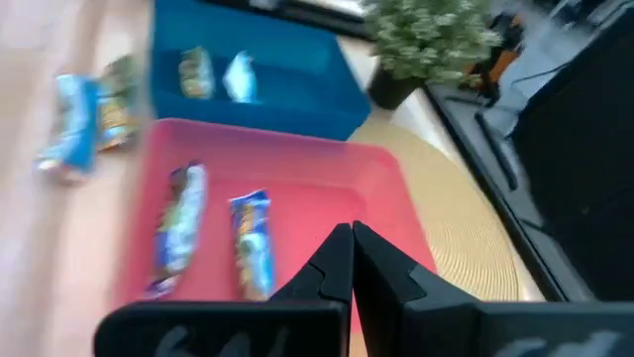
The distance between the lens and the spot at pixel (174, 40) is 42 cm.
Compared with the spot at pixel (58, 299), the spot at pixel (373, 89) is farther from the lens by 30 cm.
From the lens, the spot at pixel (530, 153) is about 227 cm away.
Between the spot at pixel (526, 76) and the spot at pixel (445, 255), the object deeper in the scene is the spot at pixel (526, 76).
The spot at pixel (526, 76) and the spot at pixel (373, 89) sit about 351 cm from each other.
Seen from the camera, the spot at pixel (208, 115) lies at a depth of 31 cm.
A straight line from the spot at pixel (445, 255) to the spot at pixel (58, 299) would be 38 cm long.
